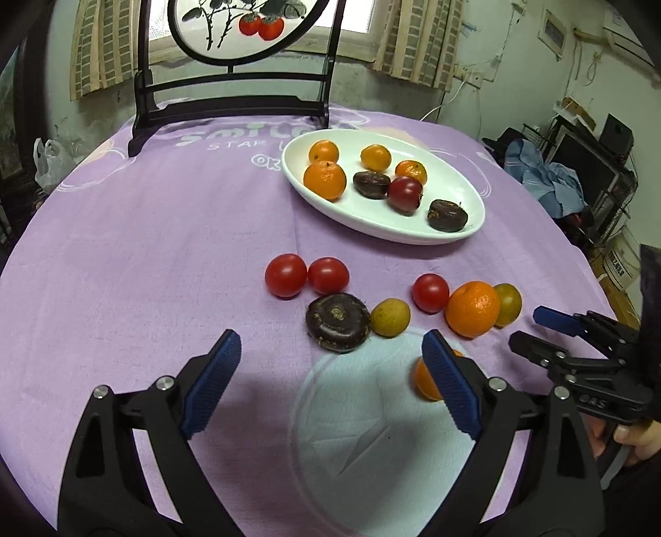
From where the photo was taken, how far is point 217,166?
0.914 ft

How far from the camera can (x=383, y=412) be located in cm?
13.6

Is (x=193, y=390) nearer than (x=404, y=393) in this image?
Yes

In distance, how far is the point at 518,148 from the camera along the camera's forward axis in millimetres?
830

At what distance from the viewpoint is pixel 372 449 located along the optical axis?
11.8 centimetres

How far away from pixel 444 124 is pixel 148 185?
1239mm

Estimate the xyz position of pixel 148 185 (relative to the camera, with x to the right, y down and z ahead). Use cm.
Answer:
(-22.1, -9.3, 24.0)

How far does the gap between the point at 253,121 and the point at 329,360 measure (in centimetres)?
42.4

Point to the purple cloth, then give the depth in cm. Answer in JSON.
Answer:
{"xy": [145, 256], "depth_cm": 17.8}

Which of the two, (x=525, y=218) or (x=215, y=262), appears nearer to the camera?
(x=215, y=262)

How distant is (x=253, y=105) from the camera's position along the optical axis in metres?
0.372

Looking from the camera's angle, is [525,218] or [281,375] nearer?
[281,375]

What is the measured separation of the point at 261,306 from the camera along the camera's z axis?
0.566 ft

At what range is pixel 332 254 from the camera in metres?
0.217

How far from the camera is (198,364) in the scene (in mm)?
81

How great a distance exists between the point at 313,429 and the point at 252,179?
0.830 ft

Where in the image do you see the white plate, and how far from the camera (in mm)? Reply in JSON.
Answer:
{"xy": [467, 231], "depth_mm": 217}

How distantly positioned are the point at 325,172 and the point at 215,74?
30.4 centimetres

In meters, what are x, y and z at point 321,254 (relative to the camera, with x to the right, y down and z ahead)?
(-0.007, -0.007, 0.215)
